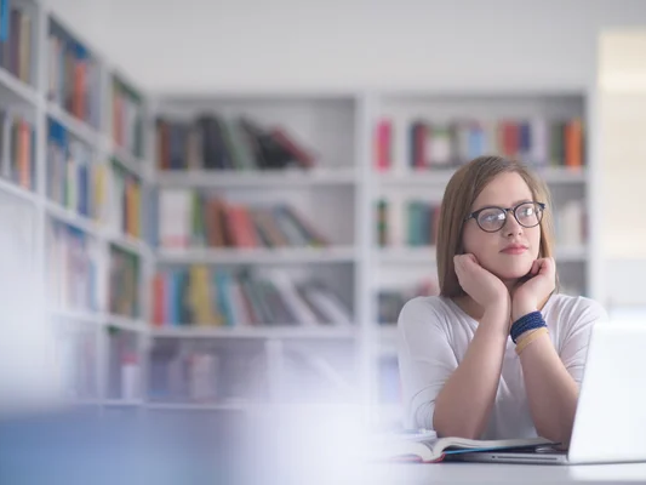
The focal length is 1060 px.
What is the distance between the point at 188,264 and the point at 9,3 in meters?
1.93

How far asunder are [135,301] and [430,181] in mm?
1529

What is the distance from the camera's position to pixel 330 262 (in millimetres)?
5297

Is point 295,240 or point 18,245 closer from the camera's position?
point 18,245

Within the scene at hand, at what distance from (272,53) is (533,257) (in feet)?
13.4

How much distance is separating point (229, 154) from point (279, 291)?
2.37 ft

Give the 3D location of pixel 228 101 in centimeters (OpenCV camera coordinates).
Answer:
(-48, -71, 538)

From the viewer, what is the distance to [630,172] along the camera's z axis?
5450 millimetres

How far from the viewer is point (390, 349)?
518 cm

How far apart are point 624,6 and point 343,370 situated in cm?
239

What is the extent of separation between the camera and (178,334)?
5.12 m

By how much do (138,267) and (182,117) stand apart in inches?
33.3

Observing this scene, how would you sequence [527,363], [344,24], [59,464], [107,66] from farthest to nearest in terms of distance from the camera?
[344,24] → [107,66] → [527,363] → [59,464]

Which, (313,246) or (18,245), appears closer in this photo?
(18,245)

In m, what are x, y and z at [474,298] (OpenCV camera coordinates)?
(0.23, 0.08, 1.59)

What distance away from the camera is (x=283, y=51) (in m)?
5.54

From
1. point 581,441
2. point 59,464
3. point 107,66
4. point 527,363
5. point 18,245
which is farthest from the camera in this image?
point 107,66

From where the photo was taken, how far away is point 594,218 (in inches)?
196

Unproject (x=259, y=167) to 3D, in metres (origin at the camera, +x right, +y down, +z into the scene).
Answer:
(-0.31, -0.36, 5.19)

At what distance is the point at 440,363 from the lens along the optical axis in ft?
5.33

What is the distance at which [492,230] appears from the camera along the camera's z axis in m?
1.59

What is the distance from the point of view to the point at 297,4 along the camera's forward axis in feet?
18.3

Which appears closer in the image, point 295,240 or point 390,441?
point 390,441
